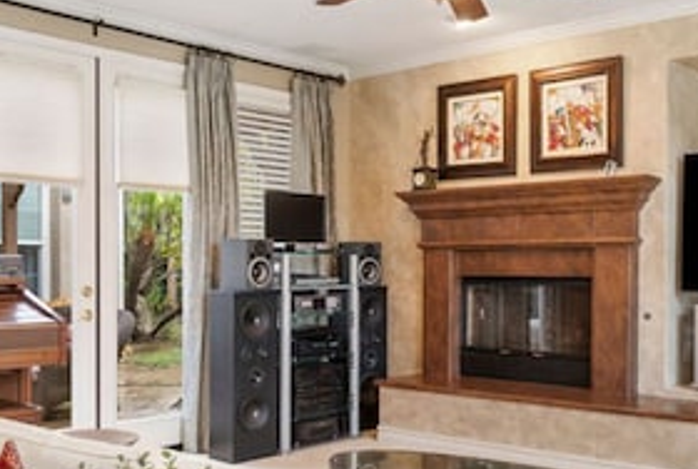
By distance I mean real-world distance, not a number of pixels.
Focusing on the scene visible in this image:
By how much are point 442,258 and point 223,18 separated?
2.10 meters

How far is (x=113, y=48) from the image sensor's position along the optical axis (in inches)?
206

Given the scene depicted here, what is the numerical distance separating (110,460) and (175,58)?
4070 millimetres

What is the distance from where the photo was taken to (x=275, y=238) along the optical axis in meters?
5.70

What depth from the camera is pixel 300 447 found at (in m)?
5.56

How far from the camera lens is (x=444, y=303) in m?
5.77

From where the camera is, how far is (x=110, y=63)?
5.21 metres

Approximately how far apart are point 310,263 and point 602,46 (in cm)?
243

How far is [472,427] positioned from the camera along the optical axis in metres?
5.27

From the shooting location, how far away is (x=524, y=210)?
534 centimetres

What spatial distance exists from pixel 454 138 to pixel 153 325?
7.81 feet

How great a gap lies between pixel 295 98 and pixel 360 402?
2220 mm

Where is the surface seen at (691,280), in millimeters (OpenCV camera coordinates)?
(2052, 276, 4817)

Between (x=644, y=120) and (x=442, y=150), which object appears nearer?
(x=644, y=120)

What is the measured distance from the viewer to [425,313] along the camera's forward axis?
5.93m

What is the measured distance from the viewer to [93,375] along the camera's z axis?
508 cm

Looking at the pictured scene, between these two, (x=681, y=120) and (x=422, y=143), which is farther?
(x=422, y=143)

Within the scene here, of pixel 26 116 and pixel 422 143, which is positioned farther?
pixel 422 143

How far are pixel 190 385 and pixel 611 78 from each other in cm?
327

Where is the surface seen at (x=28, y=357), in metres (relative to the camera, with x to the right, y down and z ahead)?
(-1.40, 0.56, 3.87)

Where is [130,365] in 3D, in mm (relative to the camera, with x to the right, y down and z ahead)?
(-1341, 827, 5380)
